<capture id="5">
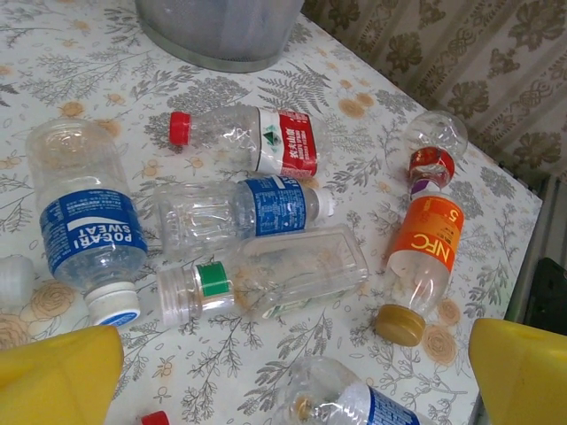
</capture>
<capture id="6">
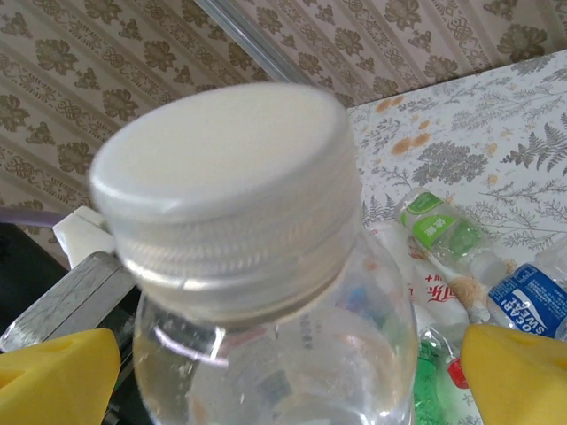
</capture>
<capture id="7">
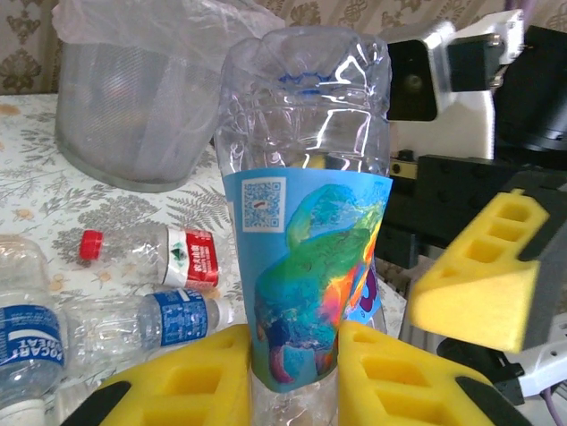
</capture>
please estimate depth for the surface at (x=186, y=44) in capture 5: 42.5 centimetres.
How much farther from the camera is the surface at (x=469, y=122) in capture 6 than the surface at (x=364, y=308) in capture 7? 44.4 centimetres.
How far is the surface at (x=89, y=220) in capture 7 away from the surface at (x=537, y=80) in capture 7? 46.2 centimetres.
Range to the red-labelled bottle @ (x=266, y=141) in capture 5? 35.1 centimetres.
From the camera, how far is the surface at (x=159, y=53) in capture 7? 38.6 centimetres.
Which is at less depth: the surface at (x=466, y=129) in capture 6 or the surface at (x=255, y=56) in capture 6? The surface at (x=466, y=129) in capture 6.
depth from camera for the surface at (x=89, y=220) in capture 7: 43.3 centimetres.
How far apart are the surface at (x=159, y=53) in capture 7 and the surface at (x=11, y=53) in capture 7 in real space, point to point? 31.9 centimetres.
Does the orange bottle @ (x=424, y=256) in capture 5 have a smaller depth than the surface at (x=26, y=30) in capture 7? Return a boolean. True
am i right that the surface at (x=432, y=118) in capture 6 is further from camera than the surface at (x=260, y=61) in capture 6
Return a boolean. False
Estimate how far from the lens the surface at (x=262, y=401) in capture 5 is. 25.9 centimetres.
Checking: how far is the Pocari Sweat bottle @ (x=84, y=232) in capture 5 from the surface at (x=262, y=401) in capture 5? 17.6 centimetres.
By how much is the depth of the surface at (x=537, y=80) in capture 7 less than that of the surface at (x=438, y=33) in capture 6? 40.2 centimetres.
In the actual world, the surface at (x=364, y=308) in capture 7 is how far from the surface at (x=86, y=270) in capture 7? 36.6 centimetres.
